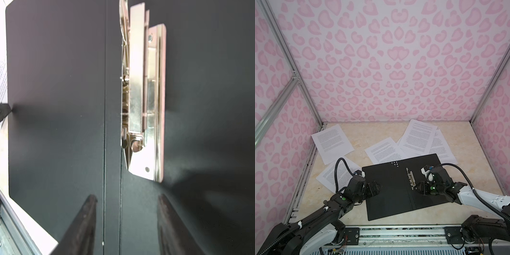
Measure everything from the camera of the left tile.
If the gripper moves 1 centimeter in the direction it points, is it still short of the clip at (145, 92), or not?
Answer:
yes
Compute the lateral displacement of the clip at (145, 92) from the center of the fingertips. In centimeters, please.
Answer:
right: 1.3
